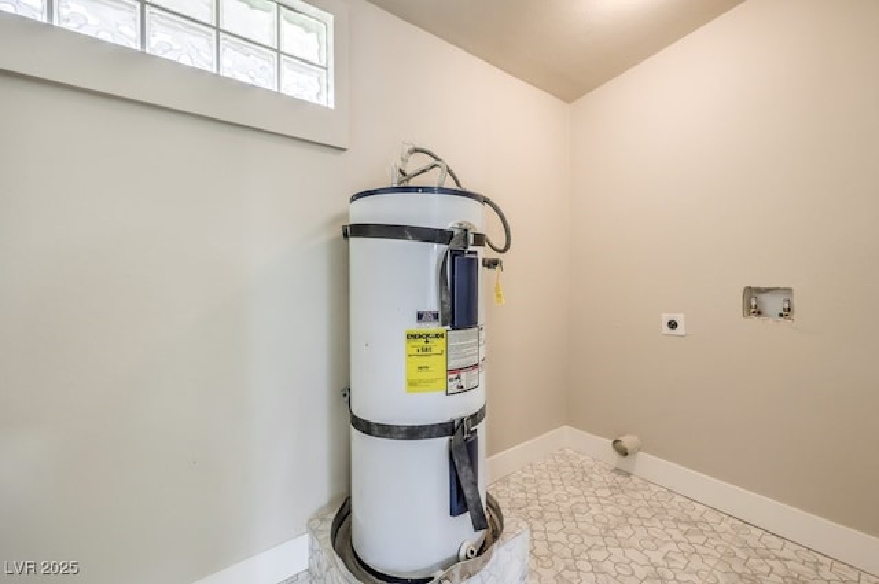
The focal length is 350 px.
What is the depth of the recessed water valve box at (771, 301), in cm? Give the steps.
Endpoints: (742, 302), (793, 304)
True span ≈ 20.3 cm
Span in the image = sqrt((793 - 742)^2 + (304 - 302)^2) = 51 px
Distance = focal length * true span / span in the image = 350 * 20.3 / 51 = 139.3 cm
